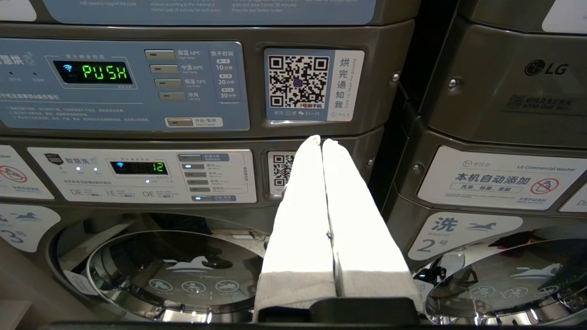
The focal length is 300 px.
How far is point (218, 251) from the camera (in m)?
0.592
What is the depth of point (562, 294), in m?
0.701
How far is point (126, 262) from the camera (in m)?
0.649
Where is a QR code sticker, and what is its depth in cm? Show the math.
Position in the image: (298, 72)
Edge pixels: (268, 82), (328, 82)
Span in the image = 328 - 268 = 60 px
True span ≈ 6.2 cm
Distance from the camera = focal length × true span / span in the image = 300 × 6.2 / 60 = 31.0 cm
